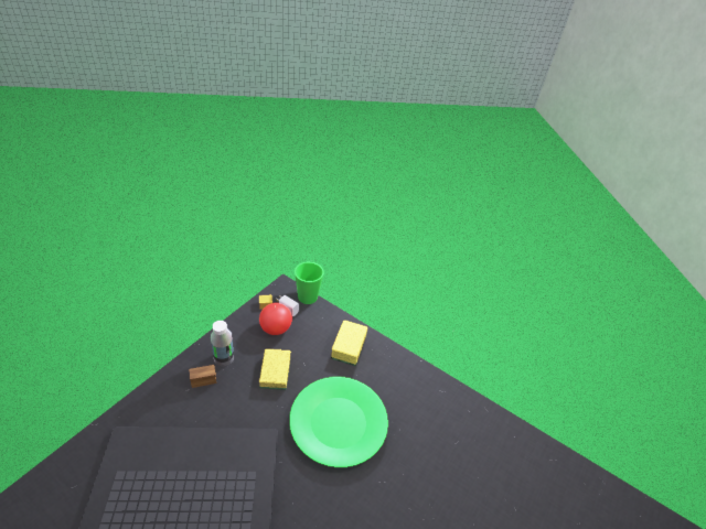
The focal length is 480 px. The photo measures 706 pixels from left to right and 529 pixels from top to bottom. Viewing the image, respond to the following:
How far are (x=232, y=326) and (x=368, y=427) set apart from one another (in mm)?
430

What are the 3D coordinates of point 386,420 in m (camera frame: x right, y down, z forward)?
(0.073, 0.341, 1.053)

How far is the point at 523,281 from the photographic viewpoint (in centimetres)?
271.0

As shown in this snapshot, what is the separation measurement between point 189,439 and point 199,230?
1.93 meters

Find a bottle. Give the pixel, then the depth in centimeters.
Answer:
(222, 344), 108.0 centimeters

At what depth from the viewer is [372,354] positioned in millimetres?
1204

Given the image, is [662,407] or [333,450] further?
[662,407]

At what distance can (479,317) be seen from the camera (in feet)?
8.11

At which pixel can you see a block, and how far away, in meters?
[202,376], 1.070 meters

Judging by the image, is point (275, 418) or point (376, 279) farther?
point (376, 279)

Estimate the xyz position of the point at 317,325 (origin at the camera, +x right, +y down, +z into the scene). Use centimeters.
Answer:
(-9.3, 15.9, 125.3)

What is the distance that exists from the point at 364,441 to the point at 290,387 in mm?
211

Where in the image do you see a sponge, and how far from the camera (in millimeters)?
[349,343], 1173 millimeters

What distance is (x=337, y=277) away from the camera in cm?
258.6

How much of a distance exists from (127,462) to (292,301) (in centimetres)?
51.5

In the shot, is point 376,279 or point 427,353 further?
point 376,279

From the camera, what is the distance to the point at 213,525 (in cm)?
87.2

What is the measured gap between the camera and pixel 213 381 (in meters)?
1.09

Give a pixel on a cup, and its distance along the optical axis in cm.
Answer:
(308,288), 125.1 cm

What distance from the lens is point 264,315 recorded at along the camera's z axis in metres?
1.18

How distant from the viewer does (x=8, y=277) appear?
2.36 meters
